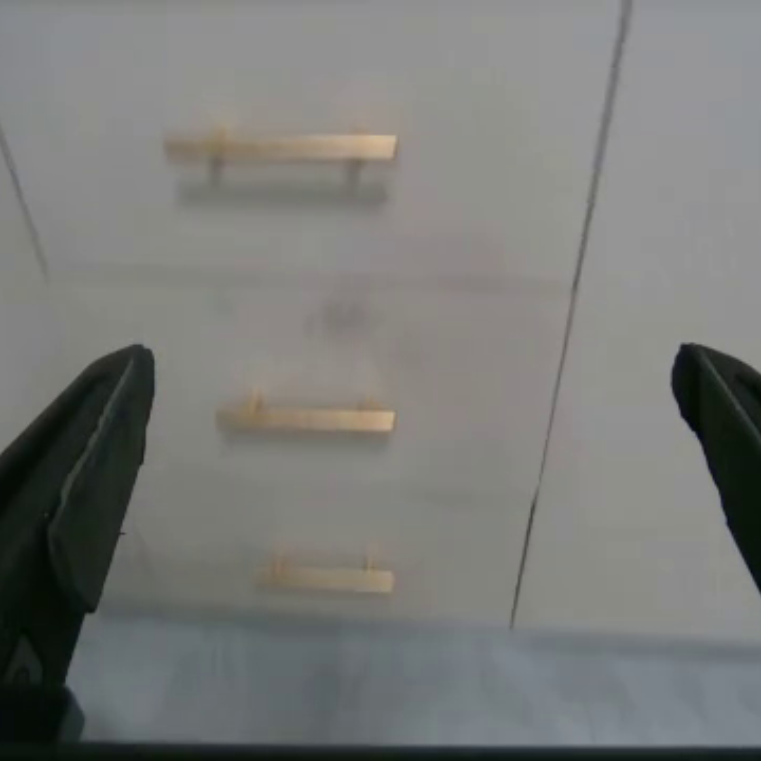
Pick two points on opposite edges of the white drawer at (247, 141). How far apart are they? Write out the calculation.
True size ≈ 39.0 cm
Opposite edges: (9, 141), (595, 141)
Size in pixels = 595 − 9 = 586 px
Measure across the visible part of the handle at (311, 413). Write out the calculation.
True size ≈ 15.6 cm
Opposite edges: (218, 411), (394, 416)
Size in pixels = √((394 − 218)² + (416 − 411)²) = 176 px
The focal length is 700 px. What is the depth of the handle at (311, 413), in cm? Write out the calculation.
Depth = focal length × true size / size in pixels = 700 × 15.6 / 176 = 62.0 cm
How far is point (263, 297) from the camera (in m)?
0.535
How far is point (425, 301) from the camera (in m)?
0.525
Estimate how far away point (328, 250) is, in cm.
50.4
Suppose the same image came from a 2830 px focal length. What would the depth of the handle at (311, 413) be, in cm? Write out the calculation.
Depth = focal length × true size / size in pixels = 2830 × 15.6 / 176 = 250.8 cm
